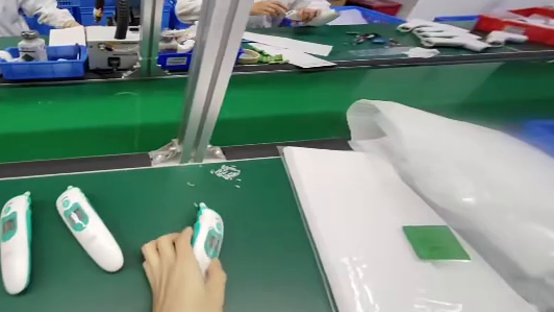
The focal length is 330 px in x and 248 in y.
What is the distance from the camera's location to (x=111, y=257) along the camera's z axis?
1.215 ft

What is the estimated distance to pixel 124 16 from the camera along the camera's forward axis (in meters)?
0.640

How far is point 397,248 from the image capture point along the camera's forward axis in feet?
1.769

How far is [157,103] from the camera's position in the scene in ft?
2.802

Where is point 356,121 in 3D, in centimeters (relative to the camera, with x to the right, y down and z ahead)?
(13.5, -8.7, 70.5)

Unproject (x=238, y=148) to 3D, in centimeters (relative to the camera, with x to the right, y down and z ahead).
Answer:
(-6.0, -1.3, 59.8)

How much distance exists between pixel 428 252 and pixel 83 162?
48.4 centimetres

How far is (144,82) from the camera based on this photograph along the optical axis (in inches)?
30.16

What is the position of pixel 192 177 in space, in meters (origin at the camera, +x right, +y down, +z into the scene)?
(-0.123, 0.050, 0.530)

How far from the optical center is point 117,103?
2.695 ft

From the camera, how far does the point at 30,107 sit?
774 millimetres

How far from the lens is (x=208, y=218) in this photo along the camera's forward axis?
442 millimetres

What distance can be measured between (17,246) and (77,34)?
0.758m

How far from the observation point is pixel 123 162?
527 millimetres
